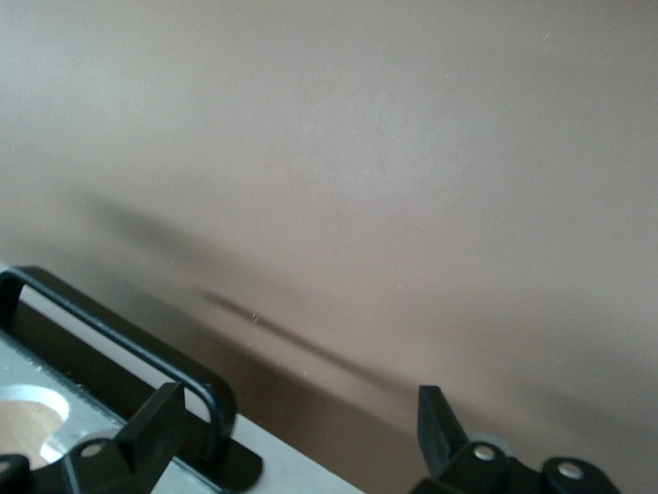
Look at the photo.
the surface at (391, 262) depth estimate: 29 centimeters.
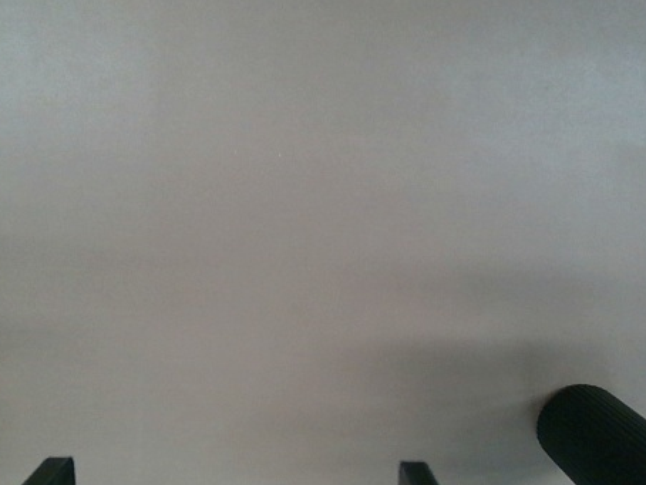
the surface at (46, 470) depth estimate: 13 centimeters.
